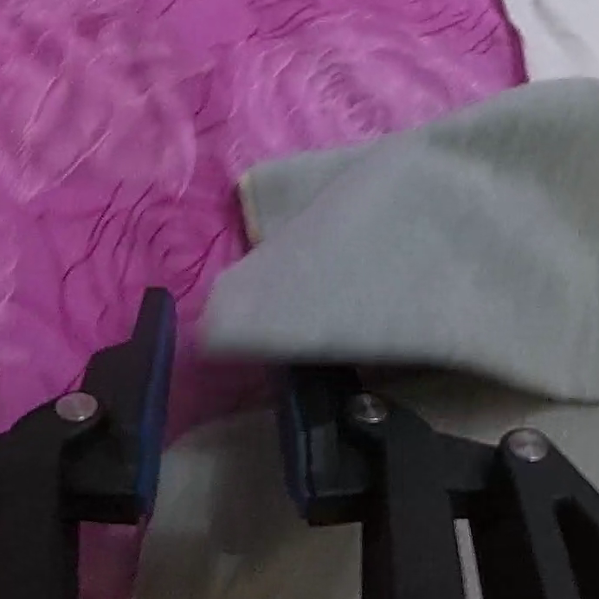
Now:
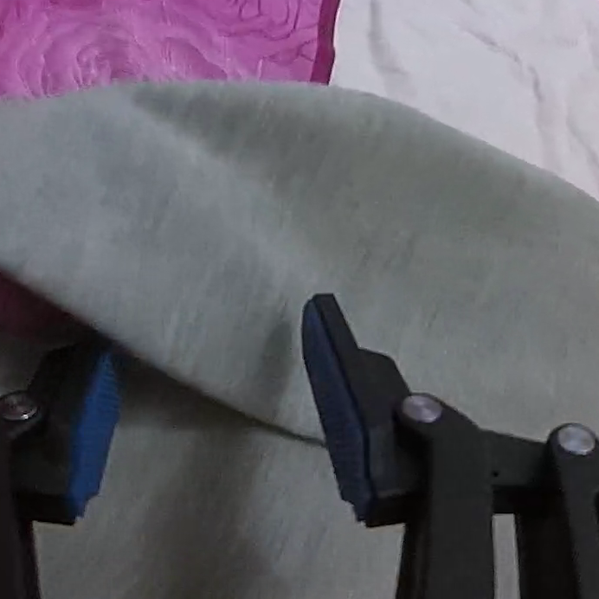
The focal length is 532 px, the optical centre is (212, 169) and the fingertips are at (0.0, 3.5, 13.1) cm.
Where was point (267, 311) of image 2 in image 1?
[569, 307]
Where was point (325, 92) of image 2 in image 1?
[559, 90]
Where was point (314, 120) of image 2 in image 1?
[562, 121]
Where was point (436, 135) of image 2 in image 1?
out of view
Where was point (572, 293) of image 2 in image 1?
out of view
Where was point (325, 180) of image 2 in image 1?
[576, 171]
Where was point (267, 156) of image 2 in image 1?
[535, 163]
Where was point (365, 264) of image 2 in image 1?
out of view
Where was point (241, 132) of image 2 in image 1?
[513, 147]
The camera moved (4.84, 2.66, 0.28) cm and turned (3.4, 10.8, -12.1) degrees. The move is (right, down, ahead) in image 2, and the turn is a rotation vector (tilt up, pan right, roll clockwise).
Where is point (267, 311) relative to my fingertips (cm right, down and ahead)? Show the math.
In image 1: (569, 307)
Lens distortion: too large to triangulate
Depth ≈ 12.9 cm
Right of the camera = (x - centre x) * depth / focal length = (267 - 212) * 12.9 / 532 = 1.3 cm
Down from the camera = (y - centre y) * depth / focal length = (311 - 169) * 12.9 / 532 = 3.4 cm
Offset = (right, down, depth) - fingertips = (1.3, 3.4, 12.9) - (0.0, 3.5, 13.1) = (1.3, -0.1, -0.2) cm
Between the fingers? yes
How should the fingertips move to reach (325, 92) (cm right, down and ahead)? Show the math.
In image 1: (559, 90)
Lens distortion: too large to triangulate
Depth ≈ 14.8 cm
Right of the camera = (x - centre x) * depth / focal length = (325 - 212) * 14.8 / 532 = 3.1 cm
Down from the camera = (y - centre y) * depth / focal length = (92 - 169) * 14.8 / 532 = -2.1 cm
Offset = (right, down, depth) - fingertips = (3.1, -2.1, 14.8) - (0.0, 3.5, 13.1) = (3.1, -5.6, 1.7) cm
Between the fingers? no
